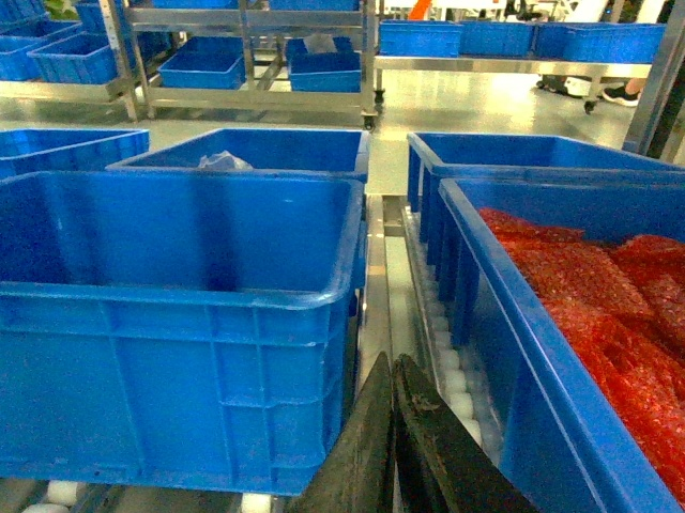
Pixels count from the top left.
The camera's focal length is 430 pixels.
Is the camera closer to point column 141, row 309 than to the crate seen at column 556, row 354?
No.
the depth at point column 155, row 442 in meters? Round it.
0.30 metres.
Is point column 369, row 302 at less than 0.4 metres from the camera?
No.
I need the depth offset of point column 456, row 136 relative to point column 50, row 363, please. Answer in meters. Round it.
0.70 metres.
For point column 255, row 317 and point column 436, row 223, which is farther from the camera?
Point column 436, row 223.
